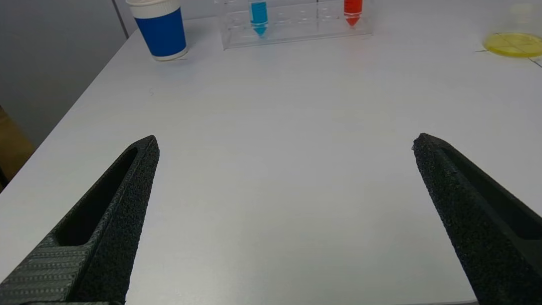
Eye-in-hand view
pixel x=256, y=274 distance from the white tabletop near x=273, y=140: 14.5 cm
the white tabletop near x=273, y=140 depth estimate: 33.1 cm
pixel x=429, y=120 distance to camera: 32.9 cm
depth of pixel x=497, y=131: 30.8 cm
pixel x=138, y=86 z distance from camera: 45.1 cm
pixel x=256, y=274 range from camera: 22.4 cm
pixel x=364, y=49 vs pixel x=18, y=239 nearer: Pixel x=18, y=239
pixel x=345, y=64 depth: 43.9 cm
